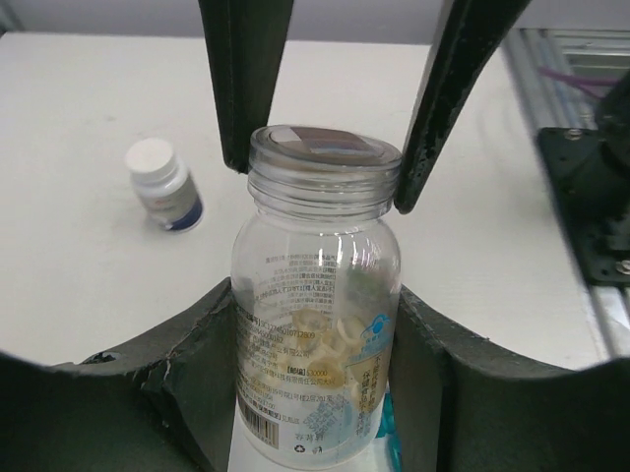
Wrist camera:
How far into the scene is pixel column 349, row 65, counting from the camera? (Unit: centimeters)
51.2
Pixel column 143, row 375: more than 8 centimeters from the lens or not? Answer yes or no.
no
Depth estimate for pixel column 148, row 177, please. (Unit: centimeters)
31.3
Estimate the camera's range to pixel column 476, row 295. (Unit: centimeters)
34.9
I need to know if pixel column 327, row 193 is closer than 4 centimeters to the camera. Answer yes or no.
no
